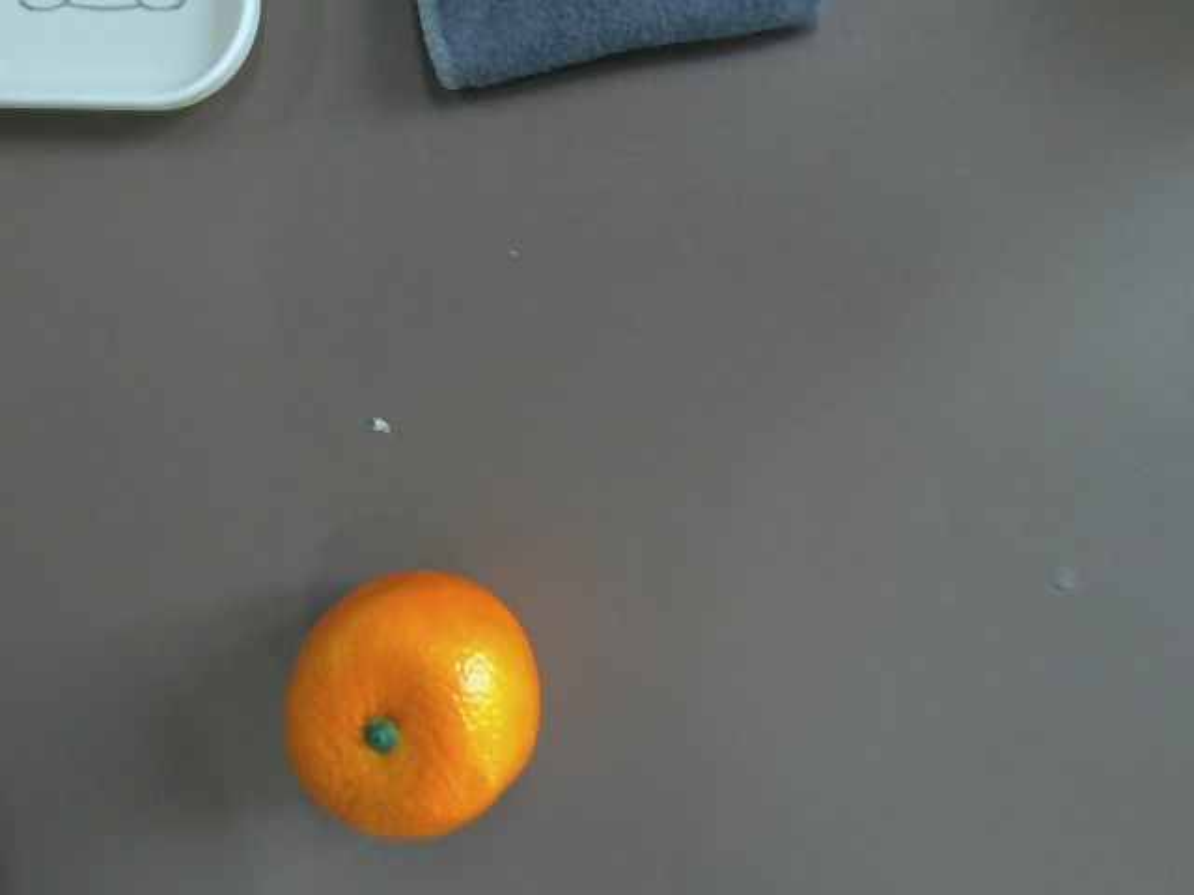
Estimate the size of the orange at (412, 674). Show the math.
Real size ≈ 7.0 cm
Edge pixels: (412, 573), (412, 838)
Apparent size = 838 - 573 = 265 px
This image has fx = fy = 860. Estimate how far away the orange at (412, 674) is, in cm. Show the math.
Distance from the camera = focal length × real size / apparent size = 860 × 7.0 / 265 = 22.7 cm
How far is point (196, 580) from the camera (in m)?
0.292
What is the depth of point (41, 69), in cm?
29.1
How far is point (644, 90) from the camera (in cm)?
27.5
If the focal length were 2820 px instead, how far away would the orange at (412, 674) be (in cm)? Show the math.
Distance from the camera = focal length × real size / apparent size = 2820 × 7.0 / 265 = 74.5 cm
